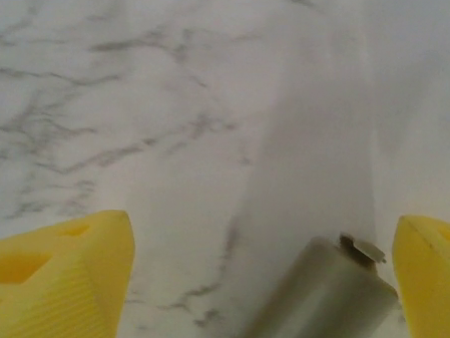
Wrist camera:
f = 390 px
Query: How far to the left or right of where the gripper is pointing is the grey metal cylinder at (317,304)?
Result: 1.2 cm right
